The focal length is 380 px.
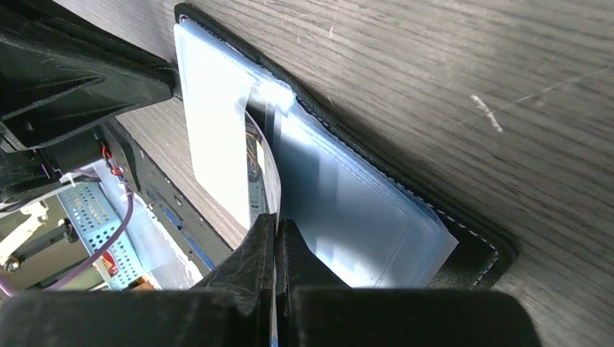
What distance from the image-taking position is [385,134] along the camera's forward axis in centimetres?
10.9

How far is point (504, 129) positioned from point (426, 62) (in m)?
0.023

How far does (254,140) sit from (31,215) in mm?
1487

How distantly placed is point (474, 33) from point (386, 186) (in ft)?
0.143

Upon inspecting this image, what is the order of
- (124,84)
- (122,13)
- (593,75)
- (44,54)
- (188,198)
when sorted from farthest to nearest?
(188,198) > (122,13) > (124,84) > (44,54) > (593,75)

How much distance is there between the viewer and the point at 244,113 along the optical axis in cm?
14.9

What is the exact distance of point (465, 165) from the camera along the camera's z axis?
0.094 meters

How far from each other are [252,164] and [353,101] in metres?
0.061

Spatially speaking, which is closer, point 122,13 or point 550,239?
point 550,239

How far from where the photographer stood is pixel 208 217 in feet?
0.928

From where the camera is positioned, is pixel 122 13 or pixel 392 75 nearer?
pixel 392 75

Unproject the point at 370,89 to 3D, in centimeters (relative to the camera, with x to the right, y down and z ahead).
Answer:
(1.7, -2.3, 10.6)

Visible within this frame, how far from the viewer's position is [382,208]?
4.34 inches

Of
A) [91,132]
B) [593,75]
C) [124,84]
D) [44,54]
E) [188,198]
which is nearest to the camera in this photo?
[593,75]

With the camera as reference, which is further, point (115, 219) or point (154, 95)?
point (115, 219)

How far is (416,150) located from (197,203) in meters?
0.224

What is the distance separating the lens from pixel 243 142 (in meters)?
0.158

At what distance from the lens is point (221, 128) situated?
16.9 centimetres

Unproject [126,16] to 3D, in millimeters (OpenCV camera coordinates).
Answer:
(-112, -97, 231)

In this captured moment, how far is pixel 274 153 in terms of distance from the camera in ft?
0.470

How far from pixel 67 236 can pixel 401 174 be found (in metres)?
1.528

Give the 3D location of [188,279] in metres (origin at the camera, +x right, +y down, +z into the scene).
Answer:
(-0.144, 0.129, 0.454)

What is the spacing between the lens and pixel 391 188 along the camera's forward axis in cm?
10.6
